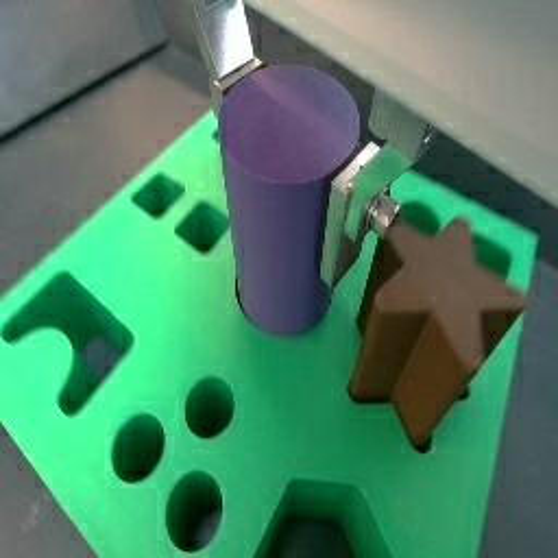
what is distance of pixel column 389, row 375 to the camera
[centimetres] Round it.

14 centimetres

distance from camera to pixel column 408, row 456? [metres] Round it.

0.14 metres

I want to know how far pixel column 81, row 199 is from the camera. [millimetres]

288 millimetres

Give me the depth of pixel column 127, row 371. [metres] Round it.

0.16 metres

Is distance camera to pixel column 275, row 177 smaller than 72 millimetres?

nope

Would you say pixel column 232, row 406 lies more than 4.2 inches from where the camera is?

yep

